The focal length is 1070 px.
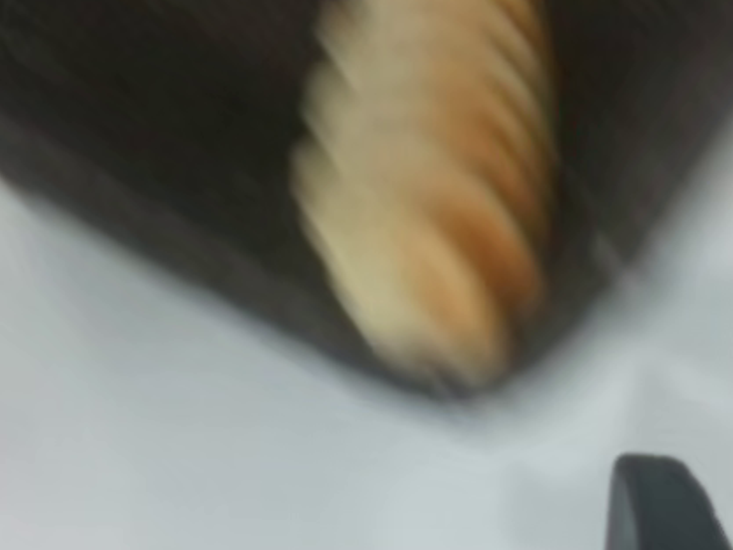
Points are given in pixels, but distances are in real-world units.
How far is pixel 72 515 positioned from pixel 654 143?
9.38 inches

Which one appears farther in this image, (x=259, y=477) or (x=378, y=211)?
(x=259, y=477)

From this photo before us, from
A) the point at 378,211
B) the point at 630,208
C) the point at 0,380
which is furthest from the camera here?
the point at 0,380

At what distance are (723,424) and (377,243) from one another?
161mm

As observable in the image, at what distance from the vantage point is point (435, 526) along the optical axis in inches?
13.86

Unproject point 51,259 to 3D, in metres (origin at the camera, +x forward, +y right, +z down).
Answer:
(0.388, -0.114, -0.006)

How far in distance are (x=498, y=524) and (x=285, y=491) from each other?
0.236 ft

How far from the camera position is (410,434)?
1.167 feet

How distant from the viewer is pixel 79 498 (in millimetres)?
378

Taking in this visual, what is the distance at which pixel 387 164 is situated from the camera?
0.234m

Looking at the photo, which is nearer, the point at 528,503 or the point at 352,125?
the point at 352,125

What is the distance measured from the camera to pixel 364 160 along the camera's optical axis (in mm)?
236

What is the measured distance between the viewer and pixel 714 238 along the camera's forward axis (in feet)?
1.115

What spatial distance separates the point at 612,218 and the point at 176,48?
17.6 cm

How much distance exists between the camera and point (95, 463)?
0.378m

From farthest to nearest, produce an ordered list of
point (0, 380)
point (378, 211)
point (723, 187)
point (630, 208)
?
point (0, 380) > point (723, 187) > point (630, 208) > point (378, 211)

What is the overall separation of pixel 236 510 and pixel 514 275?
0.536ft

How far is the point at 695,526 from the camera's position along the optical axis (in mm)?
107

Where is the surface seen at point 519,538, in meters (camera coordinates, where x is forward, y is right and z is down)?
(0.347, 0.049, 0.085)

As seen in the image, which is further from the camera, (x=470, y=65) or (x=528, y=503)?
(x=528, y=503)

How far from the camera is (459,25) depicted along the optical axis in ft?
0.861

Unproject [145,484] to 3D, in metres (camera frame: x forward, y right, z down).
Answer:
(0.373, -0.077, 0.073)

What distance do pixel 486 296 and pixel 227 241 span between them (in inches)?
2.77
